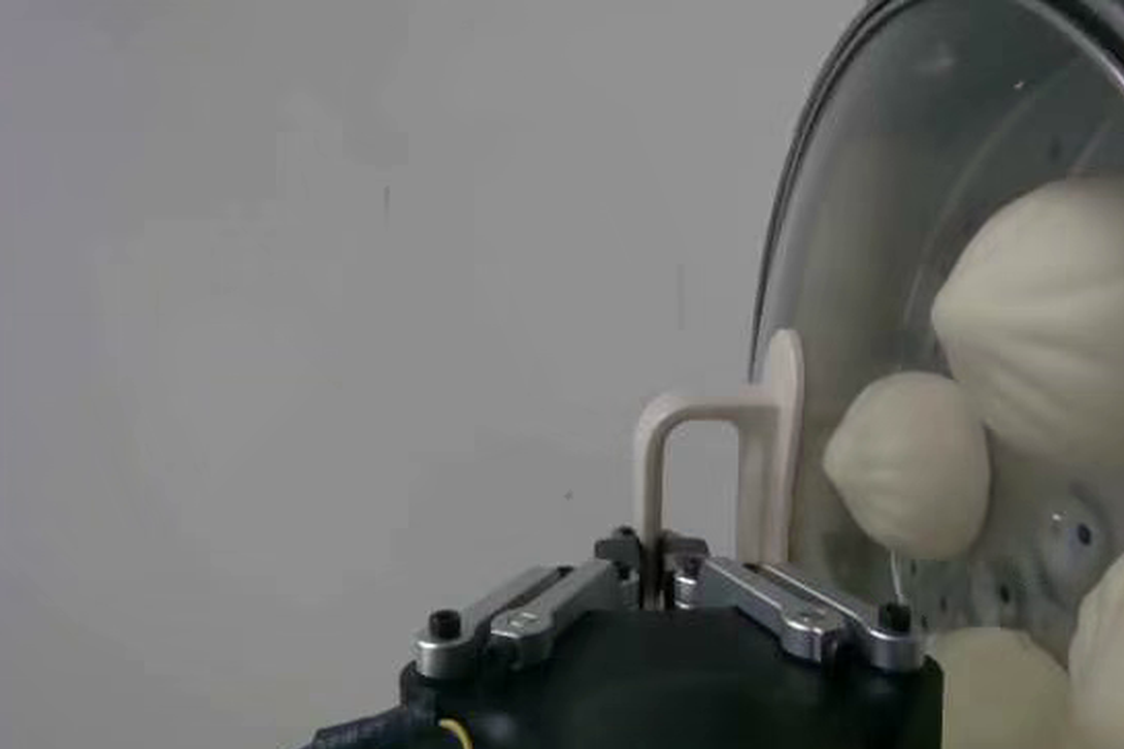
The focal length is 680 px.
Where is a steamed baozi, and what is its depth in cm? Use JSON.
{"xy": [906, 465], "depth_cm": 25.5}
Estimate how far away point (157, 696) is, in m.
0.54
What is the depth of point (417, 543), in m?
0.53
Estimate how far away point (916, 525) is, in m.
0.26
